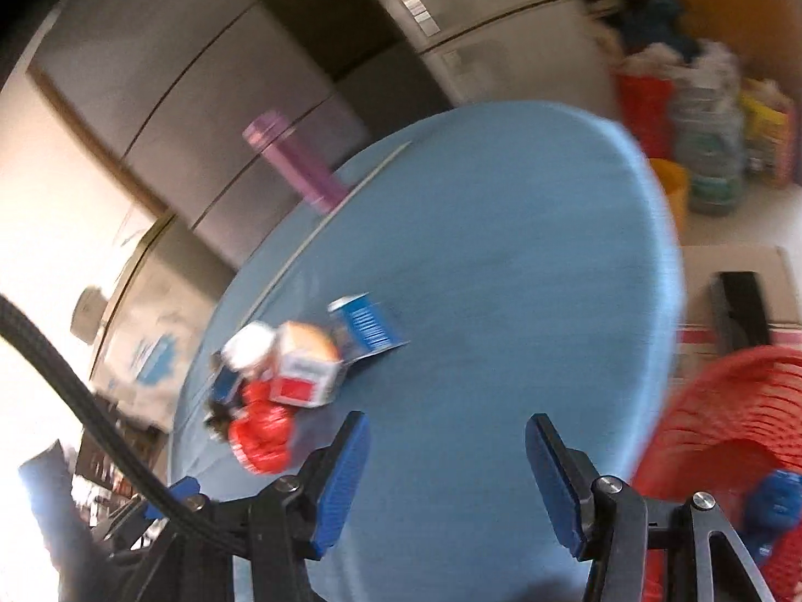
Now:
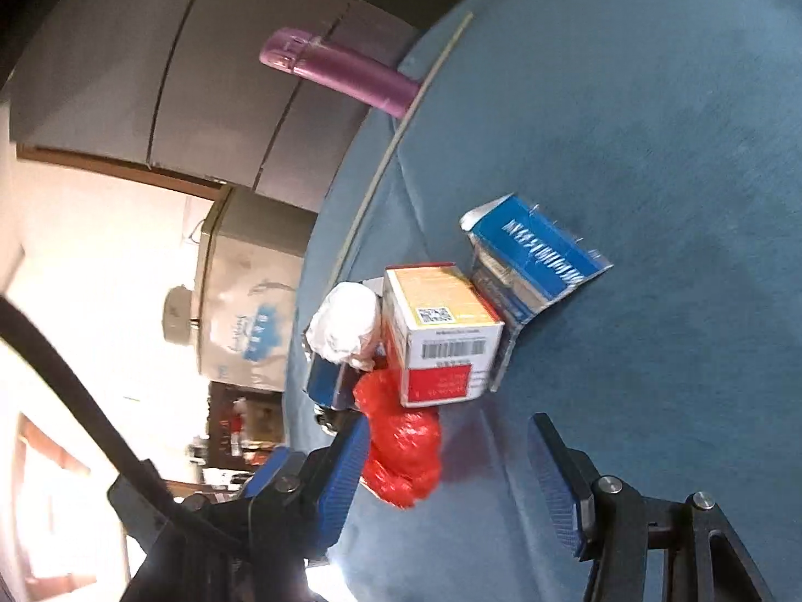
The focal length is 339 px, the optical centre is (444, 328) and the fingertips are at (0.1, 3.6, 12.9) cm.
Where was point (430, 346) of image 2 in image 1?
[297, 364]
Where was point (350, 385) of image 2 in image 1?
[242, 388]
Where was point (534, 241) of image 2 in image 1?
[371, 321]
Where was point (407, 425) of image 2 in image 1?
[276, 414]
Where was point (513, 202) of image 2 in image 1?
[367, 297]
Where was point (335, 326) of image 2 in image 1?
[242, 348]
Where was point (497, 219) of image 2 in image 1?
[351, 305]
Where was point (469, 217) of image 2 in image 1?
[339, 302]
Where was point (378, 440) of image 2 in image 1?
[250, 422]
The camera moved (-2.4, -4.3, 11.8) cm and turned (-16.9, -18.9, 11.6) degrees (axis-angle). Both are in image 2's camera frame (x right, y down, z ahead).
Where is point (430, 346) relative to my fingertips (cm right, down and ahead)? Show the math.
In image 1: (297, 364)
Lens distortion: too large to triangulate
Depth by eye ~ 15.2 cm
Right of the camera = (x - centre x) * depth / focal length = (430 - 444) * 15.2 / 339 = -0.6 cm
Down from the camera = (y - centre y) * depth / focal length = (346 - 328) * 15.2 / 339 = 0.8 cm
Offset = (right, down, depth) - fingertips = (-0.6, 0.8, 15.2) - (0.1, 3.6, 12.9) = (-0.7, -2.8, 2.3) cm
Would the fingertips close on that exact spot? no
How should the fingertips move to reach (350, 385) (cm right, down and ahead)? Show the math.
In image 1: (242, 388)
Lens distortion: too large to triangulate
Depth by eye ~ 22.0 cm
Right of the camera ~ -6.3 cm
Down from the camera ~ 3.8 cm
Offset = (right, down, depth) - fingertips = (-6.3, 3.8, 22.0) - (0.1, 3.6, 12.9) = (-6.4, 0.2, 9.1) cm
Would the fingertips close on that exact spot? no
